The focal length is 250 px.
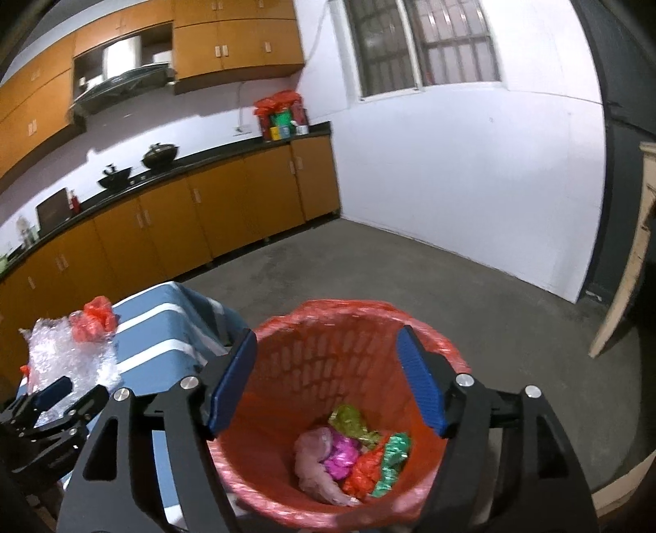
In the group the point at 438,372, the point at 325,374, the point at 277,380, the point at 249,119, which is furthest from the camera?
the point at 249,119

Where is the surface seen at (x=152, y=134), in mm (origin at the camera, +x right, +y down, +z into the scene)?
(-1477, -1113, 1526)

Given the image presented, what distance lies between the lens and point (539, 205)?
2.710 feet

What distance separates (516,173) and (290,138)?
1542 mm

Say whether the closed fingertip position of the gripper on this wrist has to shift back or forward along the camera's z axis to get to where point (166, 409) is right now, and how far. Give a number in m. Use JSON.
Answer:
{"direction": "back", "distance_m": 0.071}

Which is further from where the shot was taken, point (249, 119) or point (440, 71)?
point (249, 119)

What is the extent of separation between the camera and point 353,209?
6.803 ft

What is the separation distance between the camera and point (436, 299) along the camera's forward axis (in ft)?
3.53

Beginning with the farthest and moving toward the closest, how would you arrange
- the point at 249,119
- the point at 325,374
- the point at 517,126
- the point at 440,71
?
the point at 249,119, the point at 440,71, the point at 517,126, the point at 325,374

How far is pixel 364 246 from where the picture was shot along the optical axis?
166.6 centimetres

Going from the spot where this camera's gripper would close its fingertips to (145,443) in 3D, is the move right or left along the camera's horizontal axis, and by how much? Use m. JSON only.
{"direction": "left", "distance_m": 0.065}

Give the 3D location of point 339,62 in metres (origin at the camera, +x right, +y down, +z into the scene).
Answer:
(0.084, -1.512, 1.429)

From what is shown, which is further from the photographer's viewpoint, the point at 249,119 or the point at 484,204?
the point at 249,119

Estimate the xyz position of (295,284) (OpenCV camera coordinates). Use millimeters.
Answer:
(-180, 98, 1393)

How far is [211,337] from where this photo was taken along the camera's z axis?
0.52 metres

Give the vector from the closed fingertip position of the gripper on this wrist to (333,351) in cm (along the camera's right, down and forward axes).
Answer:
(0.8, 8.8, 22.9)

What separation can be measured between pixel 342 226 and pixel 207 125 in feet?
4.95

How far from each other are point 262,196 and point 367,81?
120.8 centimetres

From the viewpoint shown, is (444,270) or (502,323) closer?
(502,323)

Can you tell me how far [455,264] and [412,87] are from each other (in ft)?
3.58

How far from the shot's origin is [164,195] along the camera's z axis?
1364mm

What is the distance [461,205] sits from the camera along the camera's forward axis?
1.22 metres

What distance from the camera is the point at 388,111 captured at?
1.35 meters

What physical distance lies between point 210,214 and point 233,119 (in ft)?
3.31

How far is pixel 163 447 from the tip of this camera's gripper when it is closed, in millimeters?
233

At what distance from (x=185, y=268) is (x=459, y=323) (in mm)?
1718

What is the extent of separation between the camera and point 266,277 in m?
1.51
